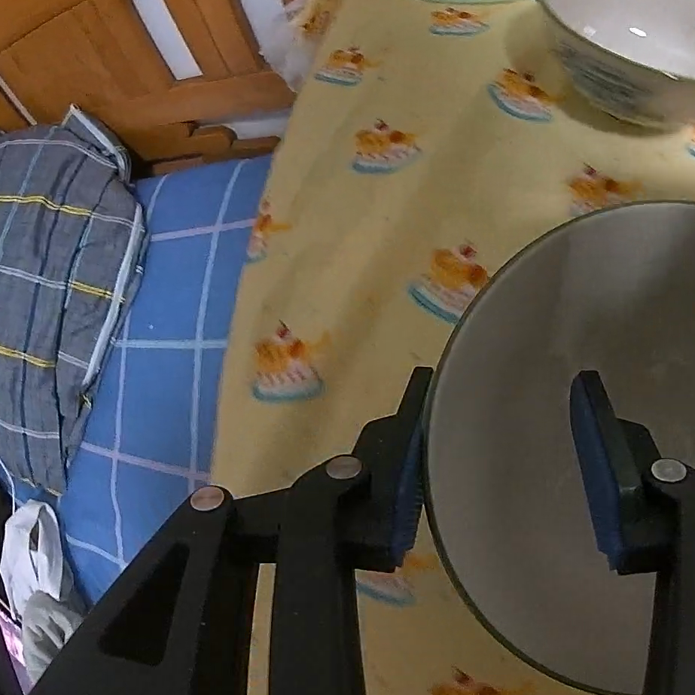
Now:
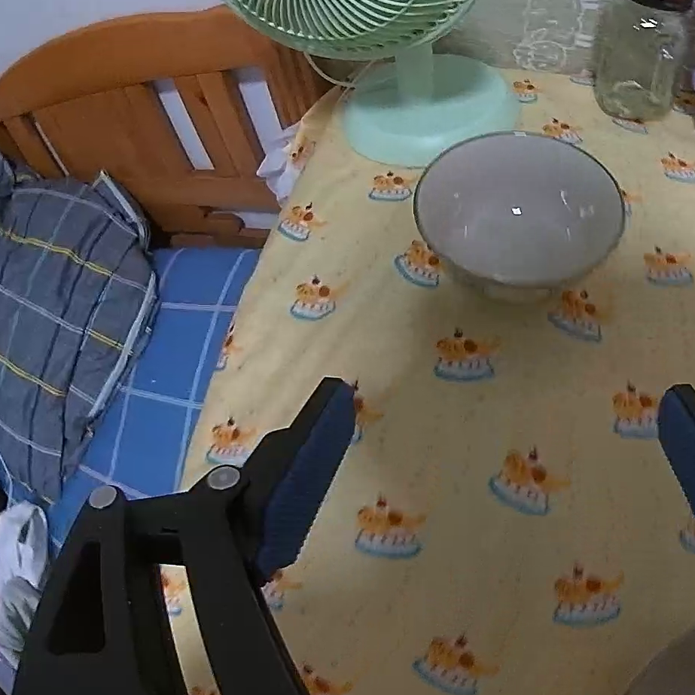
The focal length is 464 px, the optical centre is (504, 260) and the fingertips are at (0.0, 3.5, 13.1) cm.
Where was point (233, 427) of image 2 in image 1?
[289, 339]
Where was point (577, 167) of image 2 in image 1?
out of view
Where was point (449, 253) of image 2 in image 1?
[563, 73]
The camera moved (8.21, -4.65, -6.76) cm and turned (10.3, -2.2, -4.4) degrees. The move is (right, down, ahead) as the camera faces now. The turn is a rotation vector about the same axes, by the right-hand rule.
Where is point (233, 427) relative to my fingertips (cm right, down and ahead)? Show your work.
Same point in image 1: (289, 339)
Lens distortion: too large to triangulate
Depth ≈ 24.2 cm
Right of the camera ≈ -17.1 cm
Down from the camera ≈ 10.5 cm
Offset = (right, down, depth) - fingertips = (-17.1, 10.5, 24.2) - (0.0, 3.5, 13.1) = (-17.1, 7.0, 11.1) cm
Between the fingers? no
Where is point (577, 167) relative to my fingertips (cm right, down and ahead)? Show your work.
Same point in image 1: out of view, so can't triangulate
Depth ≈ 30.1 cm
Right of the camera ≈ 4.9 cm
Down from the camera ≈ -6.2 cm
Offset = (right, down, depth) - fingertips = (4.9, -6.2, 30.1) - (0.0, 3.5, 13.1) = (4.9, -9.7, 17.0) cm
Between the fingers? no
